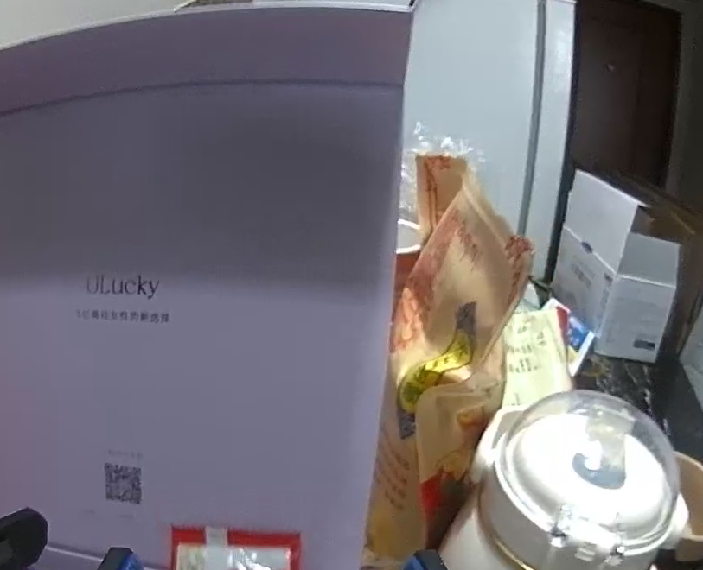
the surface at 79,272 distance from lens: 0.211 meters
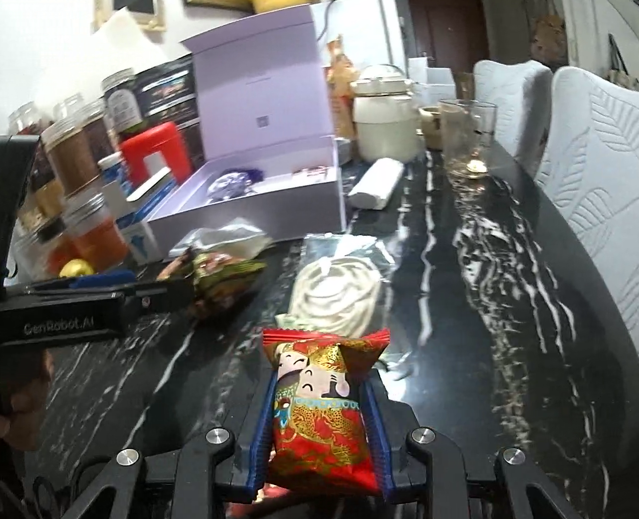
the surface at 356,73 distance from lens: 0.446 meters
